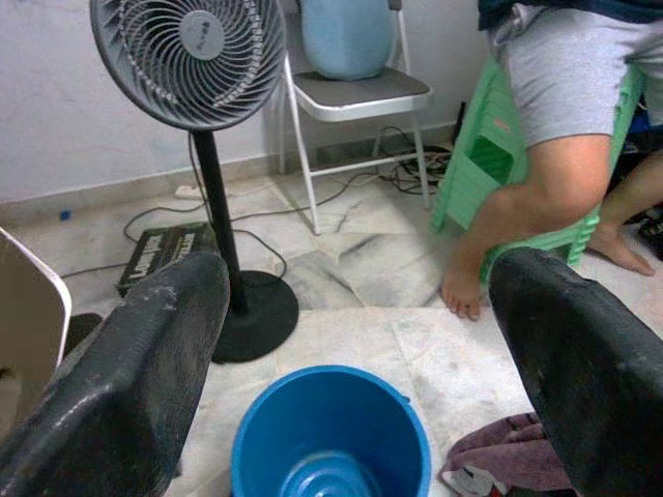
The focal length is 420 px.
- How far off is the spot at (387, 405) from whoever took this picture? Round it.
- About 66cm
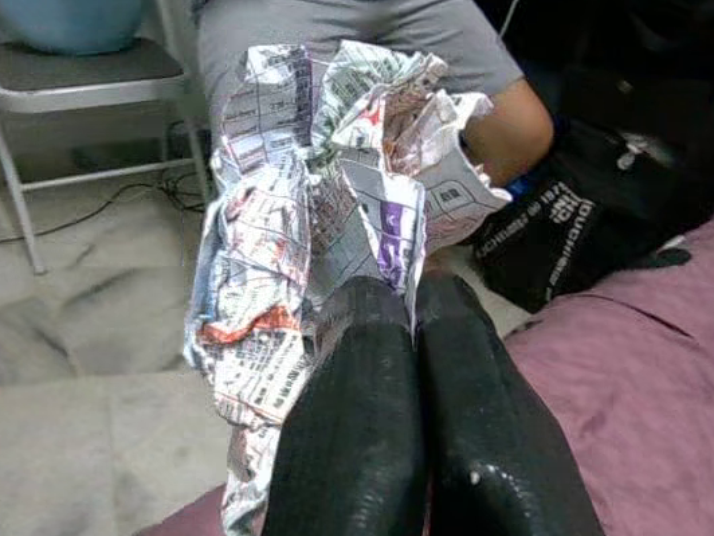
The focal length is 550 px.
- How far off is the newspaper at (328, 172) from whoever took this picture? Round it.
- About 13cm
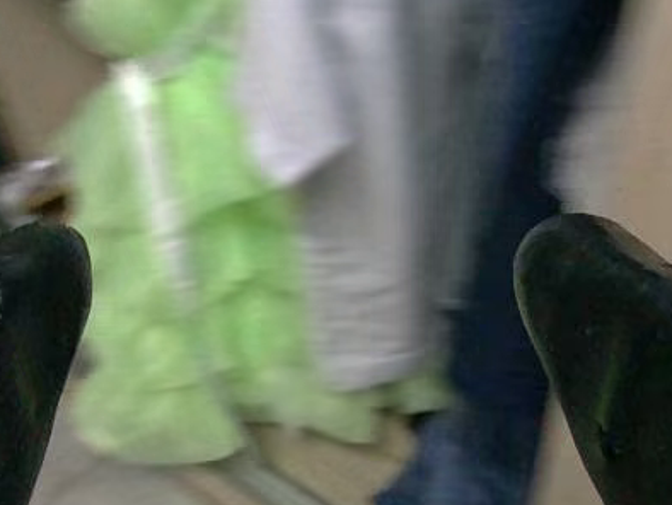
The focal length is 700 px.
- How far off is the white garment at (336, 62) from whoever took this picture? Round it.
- About 39cm
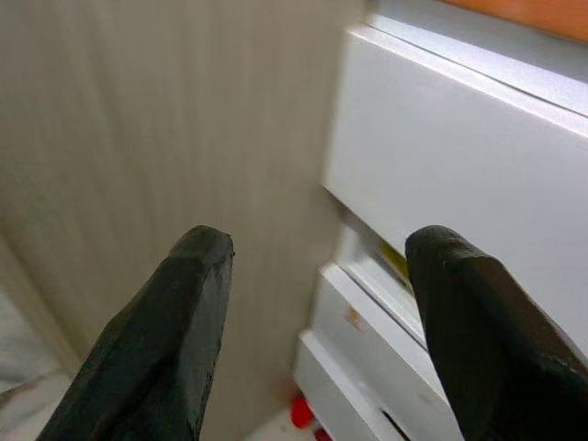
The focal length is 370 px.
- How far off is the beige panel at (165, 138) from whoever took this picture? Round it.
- About 24cm
